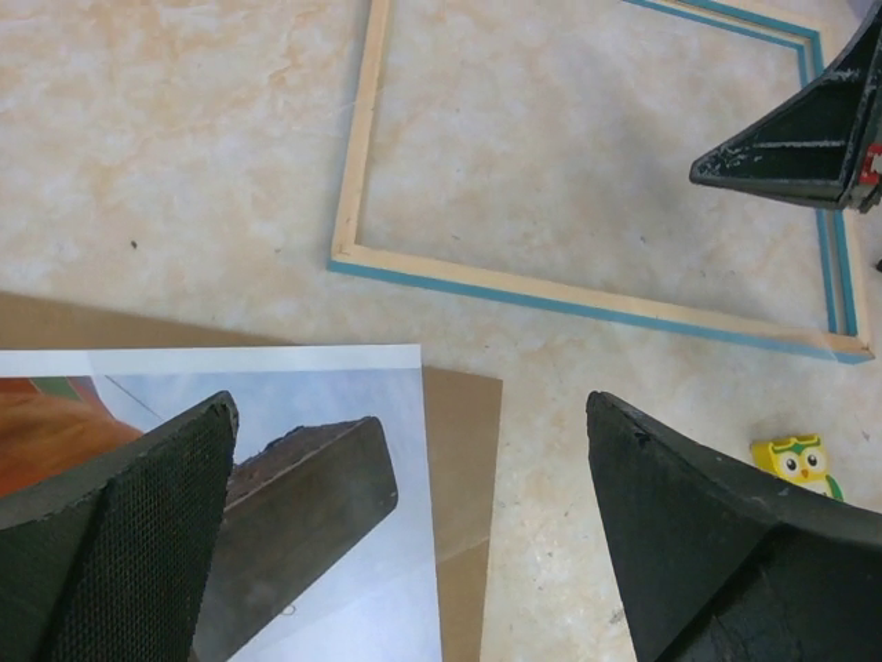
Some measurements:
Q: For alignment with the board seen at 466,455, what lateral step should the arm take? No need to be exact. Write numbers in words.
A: Four centimetres to the right
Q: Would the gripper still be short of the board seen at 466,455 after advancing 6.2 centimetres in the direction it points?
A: Yes
